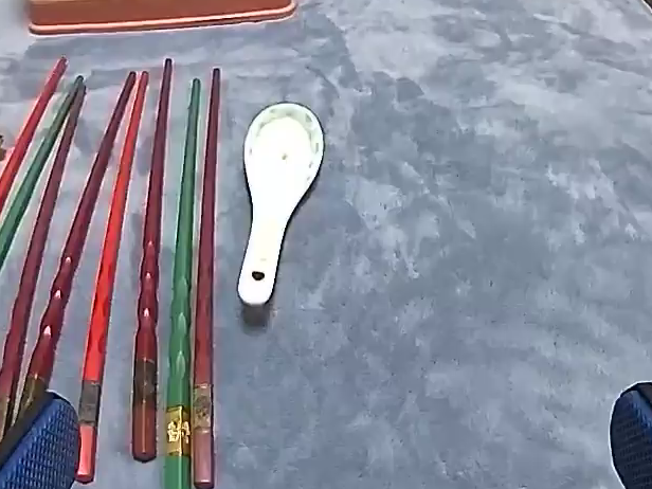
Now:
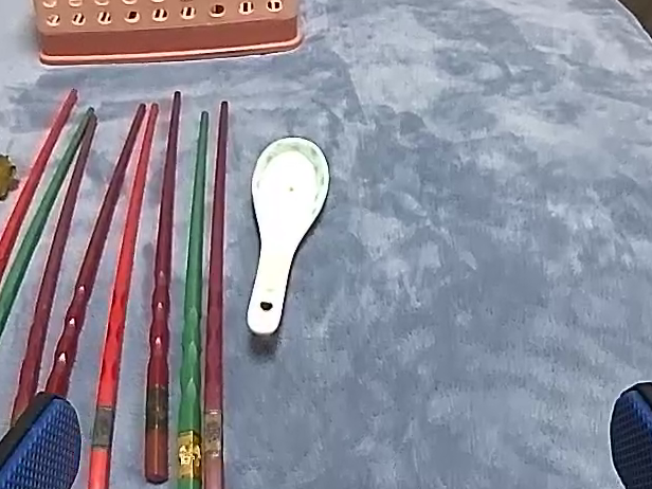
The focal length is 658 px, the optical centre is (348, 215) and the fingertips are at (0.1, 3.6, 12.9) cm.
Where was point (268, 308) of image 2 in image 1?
[259, 278]
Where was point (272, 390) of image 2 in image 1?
[264, 362]
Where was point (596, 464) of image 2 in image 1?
[600, 442]
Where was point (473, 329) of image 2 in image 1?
[473, 300]
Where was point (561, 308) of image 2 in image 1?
[564, 280]
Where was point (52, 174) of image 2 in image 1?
[39, 143]
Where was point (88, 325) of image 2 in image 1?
[74, 297]
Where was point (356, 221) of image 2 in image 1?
[351, 189]
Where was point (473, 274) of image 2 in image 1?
[473, 244]
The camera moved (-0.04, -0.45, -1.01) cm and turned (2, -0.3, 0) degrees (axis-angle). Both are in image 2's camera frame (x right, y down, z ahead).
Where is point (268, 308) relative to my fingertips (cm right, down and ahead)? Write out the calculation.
In image 1: (259, 278)
Lens distortion: small
Corrected for the turn = (259, 278) rotated by (-2, 0.3, 0) degrees = (262, 301)
Disparity in y = 301 - 308 = -7 px, too small to triangulate
Estimated depth ≈ 26.8 cm
Right of the camera = (x - centre x) × depth / focal length = (268 - 348) × 26.8 / 658 = -3.3 cm
Down from the camera = (y - centre y) × depth / focal length = (308 - 215) × 26.8 / 658 = 3.8 cm
Offset = (right, down, depth) - fingertips = (-3.3, 3.8, 26.8) - (0.1, 3.6, 12.9) = (-3.4, 0.2, 13.9) cm
Between the fingers? no
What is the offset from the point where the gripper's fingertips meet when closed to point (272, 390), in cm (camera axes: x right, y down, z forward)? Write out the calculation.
In image 1: (264, 362)
Lens distortion: small
Corrected for the turn = (264, 362) rotated by (-2, 0.3, 0) degrees = (267, 386)
Disparity in x = 267 - 272 = -5 px, too small to triangulate
Estimated depth ≈ 25.7 cm
Right of the camera ≈ -3.1 cm
Down from the camera ≈ 7.0 cm
Offset = (right, down, depth) - fingertips = (-3.1, 7.0, 25.7) - (0.1, 3.6, 12.9) = (-3.2, 3.4, 12.8) cm
Between the fingers? no
